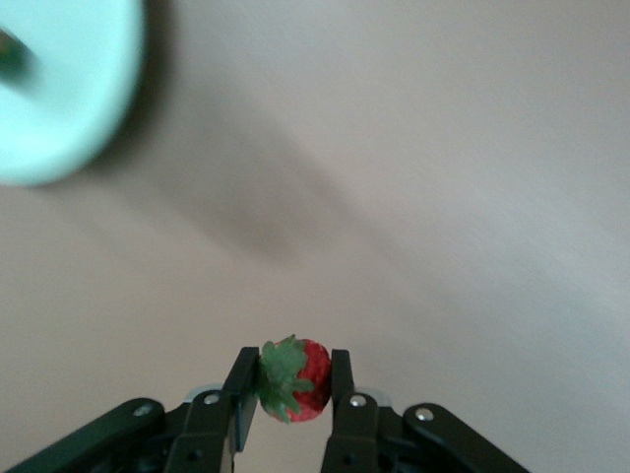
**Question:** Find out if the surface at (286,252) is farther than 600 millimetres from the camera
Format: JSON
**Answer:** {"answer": false}

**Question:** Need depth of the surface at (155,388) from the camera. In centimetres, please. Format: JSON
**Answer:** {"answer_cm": 29.5}

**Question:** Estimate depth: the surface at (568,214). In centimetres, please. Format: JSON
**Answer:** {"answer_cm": 22.0}

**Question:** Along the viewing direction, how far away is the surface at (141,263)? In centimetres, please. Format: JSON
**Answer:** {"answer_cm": 26.5}

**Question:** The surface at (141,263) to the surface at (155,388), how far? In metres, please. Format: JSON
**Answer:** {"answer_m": 0.104}

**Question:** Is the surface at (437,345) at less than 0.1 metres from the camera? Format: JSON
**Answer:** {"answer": false}

